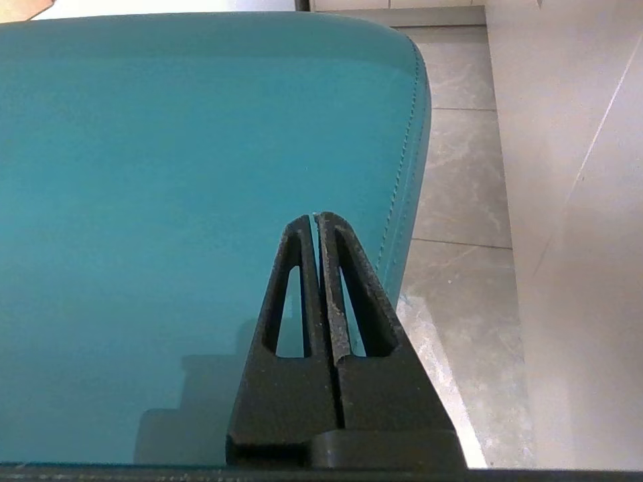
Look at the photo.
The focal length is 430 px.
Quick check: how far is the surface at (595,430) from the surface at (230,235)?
I'd say 46.8 cm.
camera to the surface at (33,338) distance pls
Around 18.4 cm.
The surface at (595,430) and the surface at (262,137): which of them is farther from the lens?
That would be the surface at (595,430).
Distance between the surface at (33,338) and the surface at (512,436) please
Around 74.1 cm, point to point.
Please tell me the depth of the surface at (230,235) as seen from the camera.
20.3 cm from the camera.
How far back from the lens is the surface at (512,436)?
Roughly 72.0 cm.
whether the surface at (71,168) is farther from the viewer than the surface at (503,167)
No
